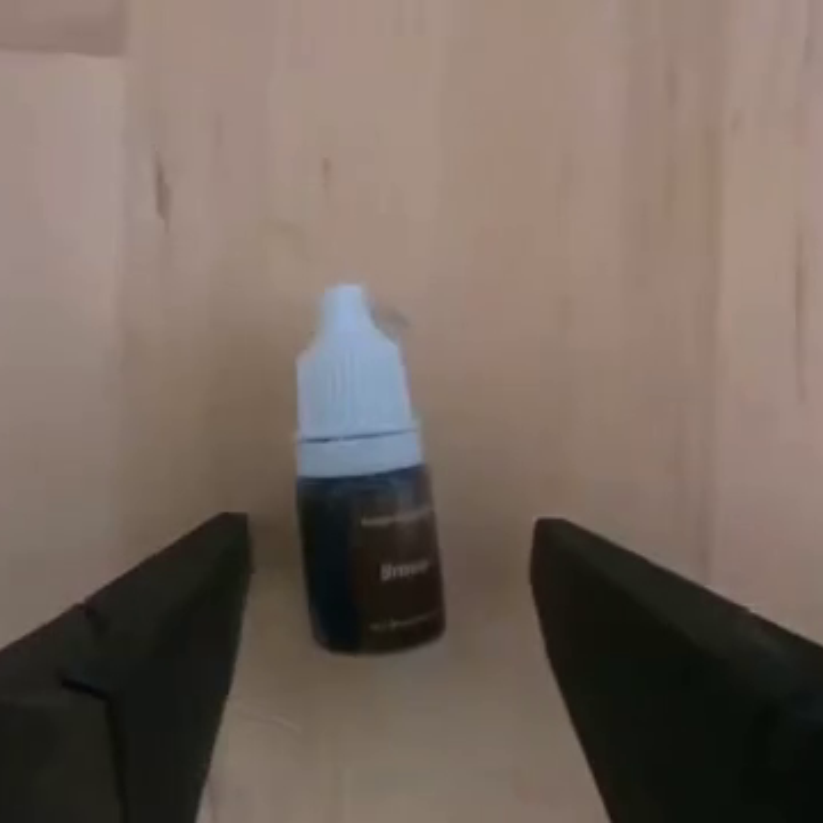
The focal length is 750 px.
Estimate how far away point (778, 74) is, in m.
0.118
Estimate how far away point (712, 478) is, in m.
0.119
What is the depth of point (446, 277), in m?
0.113
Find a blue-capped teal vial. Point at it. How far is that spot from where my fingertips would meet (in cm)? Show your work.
Where the fingertips would meet: pixel (404, 542), depth ≈ 10.9 cm
Blue-capped teal vial: pixel (366, 506), depth ≈ 9.4 cm
Forward = object depth − fingertip depth = 9.4 − 10.9 = -1.5 cm
Right of the fingertips ≈ -0.6 cm
Down from the fingertips ≈ -0.7 cm
Total distance = √(forward² + right² + down²) = √((-1.5)² + (-0.6)² + (-0.7)²) = 1.8 cm
